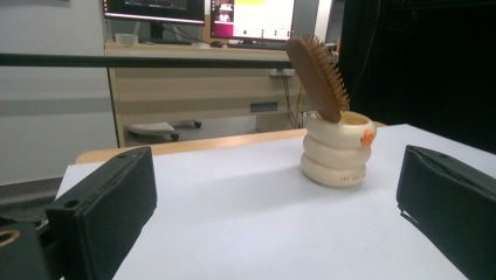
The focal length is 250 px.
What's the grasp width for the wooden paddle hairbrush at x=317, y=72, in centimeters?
That'd be about 4.9 cm.

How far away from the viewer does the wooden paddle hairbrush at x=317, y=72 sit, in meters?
That's 0.311 m.

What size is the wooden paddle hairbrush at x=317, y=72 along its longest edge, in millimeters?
116 mm, roughly.

